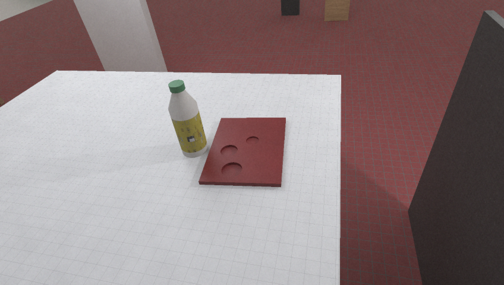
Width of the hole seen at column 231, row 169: 0.043 m
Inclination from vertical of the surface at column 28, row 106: 90 deg
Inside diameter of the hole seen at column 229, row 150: 0.038 m
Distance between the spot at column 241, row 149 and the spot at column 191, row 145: 0.106 m
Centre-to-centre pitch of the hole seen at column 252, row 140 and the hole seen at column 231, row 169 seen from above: 0.098 m
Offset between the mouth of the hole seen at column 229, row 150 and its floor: 0.006 m
